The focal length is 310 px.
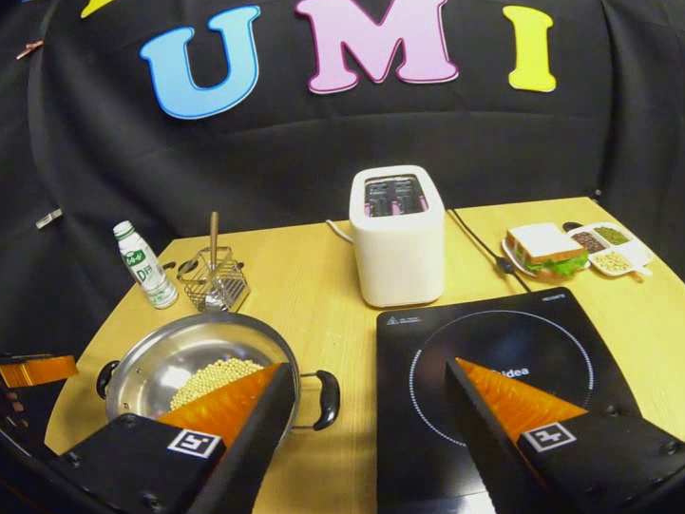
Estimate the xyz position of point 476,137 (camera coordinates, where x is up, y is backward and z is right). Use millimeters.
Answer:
(348, -675, 344)

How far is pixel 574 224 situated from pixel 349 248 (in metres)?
0.49

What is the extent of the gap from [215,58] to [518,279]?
2.739 ft

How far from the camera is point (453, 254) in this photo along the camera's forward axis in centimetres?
52.9

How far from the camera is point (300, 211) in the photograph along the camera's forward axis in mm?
809

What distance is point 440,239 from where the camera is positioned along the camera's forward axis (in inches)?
14.94

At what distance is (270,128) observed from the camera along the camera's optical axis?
668 mm

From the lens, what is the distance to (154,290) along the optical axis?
50.1 centimetres

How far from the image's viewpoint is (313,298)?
50.3 cm

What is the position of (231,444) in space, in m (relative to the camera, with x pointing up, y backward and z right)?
(-0.071, -0.077, -0.038)

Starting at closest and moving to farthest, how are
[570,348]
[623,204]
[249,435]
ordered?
1. [249,435]
2. [570,348]
3. [623,204]

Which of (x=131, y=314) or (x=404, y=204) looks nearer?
(x=404, y=204)

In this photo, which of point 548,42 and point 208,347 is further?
point 548,42

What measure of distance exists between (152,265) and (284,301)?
0.27 metres

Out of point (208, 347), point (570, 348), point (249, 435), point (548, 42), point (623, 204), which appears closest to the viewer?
point (249, 435)

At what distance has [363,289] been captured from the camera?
450mm

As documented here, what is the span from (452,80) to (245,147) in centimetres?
55.1

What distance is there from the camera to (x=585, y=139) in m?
0.64

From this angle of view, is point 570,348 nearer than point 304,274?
Yes

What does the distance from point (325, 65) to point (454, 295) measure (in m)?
0.62

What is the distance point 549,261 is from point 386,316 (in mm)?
278

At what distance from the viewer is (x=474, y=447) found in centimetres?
8.9

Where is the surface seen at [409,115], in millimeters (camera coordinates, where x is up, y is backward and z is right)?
(388, -650, 159)
